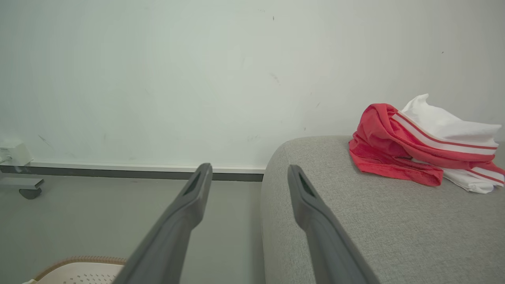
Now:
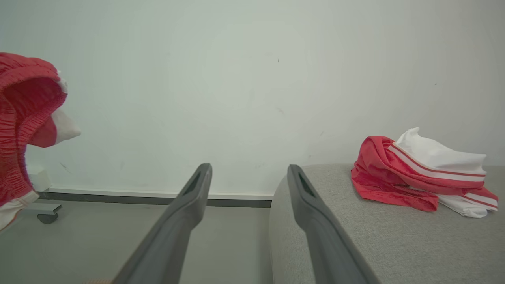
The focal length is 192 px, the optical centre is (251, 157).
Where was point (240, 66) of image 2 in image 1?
[230, 24]
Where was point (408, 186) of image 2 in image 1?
[411, 158]
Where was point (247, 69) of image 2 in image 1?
[238, 27]
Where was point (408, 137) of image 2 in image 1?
[416, 105]
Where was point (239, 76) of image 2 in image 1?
[229, 36]
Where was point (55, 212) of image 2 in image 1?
[37, 187]
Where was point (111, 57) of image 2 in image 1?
[81, 13]
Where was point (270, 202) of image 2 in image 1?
[261, 175]
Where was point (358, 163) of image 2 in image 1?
[357, 134]
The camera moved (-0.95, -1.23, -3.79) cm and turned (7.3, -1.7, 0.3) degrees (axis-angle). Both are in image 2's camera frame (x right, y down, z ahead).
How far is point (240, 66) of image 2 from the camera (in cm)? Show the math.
In image 1: (230, 24)
Lens distortion: small
Corrected for the turn = (230, 24) rotated by (-7.3, 1.7, -0.3) degrees = (237, 58)
Disparity in y = 58 - 66 = -8 px, too small to triangulate
Depth ≈ 62.8 cm
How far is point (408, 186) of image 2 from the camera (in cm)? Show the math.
In image 1: (411, 158)
Lens distortion: too large to triangulate
Depth ≈ 33.8 cm
